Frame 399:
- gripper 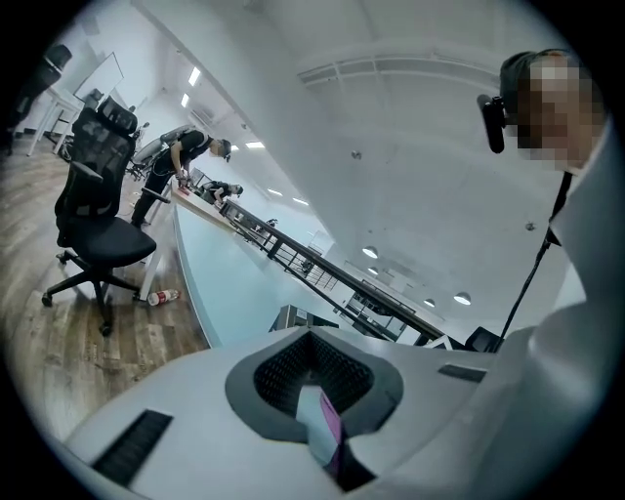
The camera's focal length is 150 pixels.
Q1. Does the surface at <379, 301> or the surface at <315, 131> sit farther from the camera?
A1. the surface at <315, 131>

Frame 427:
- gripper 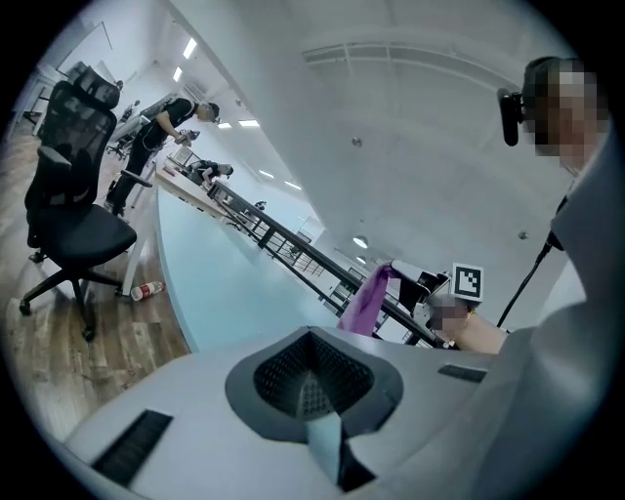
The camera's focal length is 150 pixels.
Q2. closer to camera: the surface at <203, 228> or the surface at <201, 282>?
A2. the surface at <201, 282>

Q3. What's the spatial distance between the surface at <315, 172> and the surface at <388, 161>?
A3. 1.78 meters

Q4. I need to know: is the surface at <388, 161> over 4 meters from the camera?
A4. no

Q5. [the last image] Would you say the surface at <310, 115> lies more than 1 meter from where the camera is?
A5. yes

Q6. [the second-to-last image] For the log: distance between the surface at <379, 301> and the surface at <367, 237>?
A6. 4.81 meters

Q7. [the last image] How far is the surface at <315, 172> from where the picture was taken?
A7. 3.58 meters

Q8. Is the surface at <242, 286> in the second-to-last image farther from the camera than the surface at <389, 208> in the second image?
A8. no

